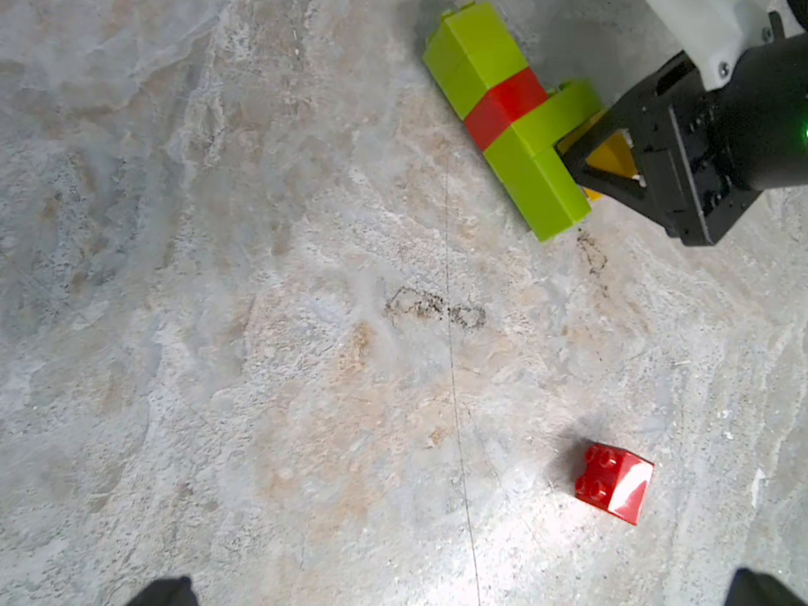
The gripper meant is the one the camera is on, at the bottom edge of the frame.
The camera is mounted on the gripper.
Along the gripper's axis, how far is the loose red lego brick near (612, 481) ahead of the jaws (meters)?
0.150m
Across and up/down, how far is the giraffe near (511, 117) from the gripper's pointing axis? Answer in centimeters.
right: 2.8cm, up: 3.3cm
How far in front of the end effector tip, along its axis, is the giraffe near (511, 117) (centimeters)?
23.0cm
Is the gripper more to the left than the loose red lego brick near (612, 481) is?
yep
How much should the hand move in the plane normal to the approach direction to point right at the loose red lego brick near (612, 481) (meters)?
right: 0.080m, down: 0.125m
